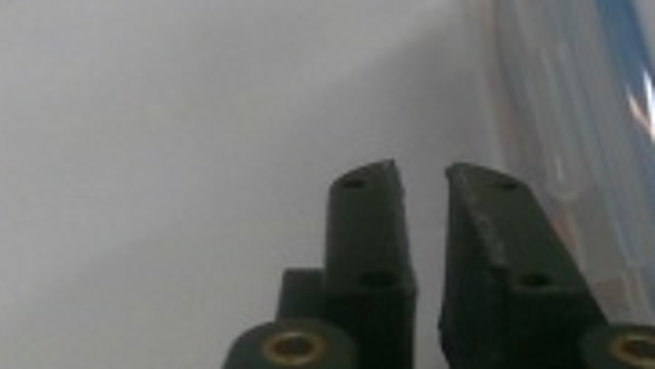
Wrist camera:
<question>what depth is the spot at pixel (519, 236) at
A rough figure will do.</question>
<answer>It's roughly 4 inches from the lens.</answer>
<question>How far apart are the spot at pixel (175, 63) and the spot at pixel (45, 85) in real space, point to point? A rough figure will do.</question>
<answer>Estimated: 1 inch.</answer>
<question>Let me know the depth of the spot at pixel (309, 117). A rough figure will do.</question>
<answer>About 6 inches.</answer>
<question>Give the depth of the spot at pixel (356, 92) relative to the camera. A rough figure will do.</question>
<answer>Roughly 6 inches.</answer>
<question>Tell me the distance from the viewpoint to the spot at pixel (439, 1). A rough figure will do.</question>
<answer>The depth is 7 inches.</answer>
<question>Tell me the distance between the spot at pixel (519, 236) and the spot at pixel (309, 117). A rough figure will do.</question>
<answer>~3 inches</answer>
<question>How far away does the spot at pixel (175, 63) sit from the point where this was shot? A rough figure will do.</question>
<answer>Approximately 7 inches.</answer>
